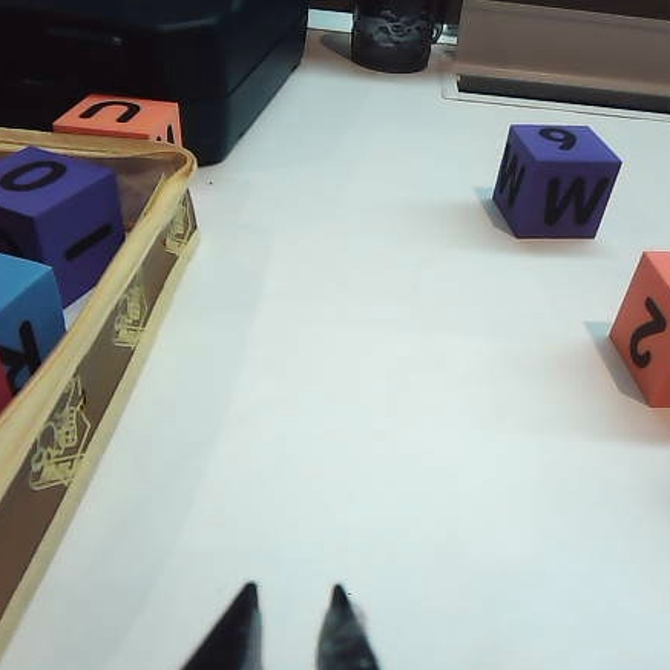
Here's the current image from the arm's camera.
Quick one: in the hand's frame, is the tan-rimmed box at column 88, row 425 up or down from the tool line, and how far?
Down by 7.2 centimetres.
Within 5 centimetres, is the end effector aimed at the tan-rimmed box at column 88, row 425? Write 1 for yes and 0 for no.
0
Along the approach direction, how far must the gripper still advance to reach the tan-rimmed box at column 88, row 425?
Approx. 13.9 centimetres.
